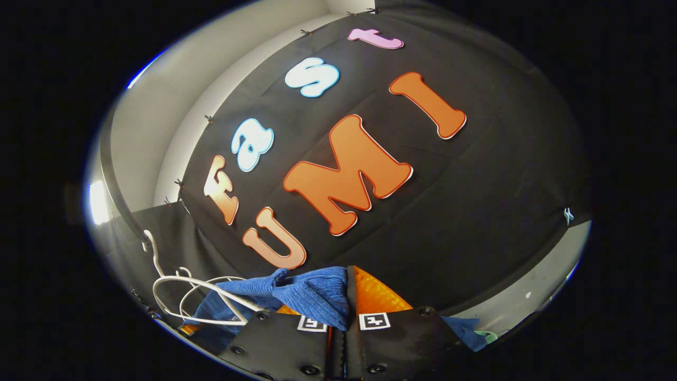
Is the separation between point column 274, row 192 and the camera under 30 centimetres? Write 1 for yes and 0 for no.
0
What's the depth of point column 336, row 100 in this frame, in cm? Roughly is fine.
54 centimetres
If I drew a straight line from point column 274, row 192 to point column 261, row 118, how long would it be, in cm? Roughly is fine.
38 centimetres
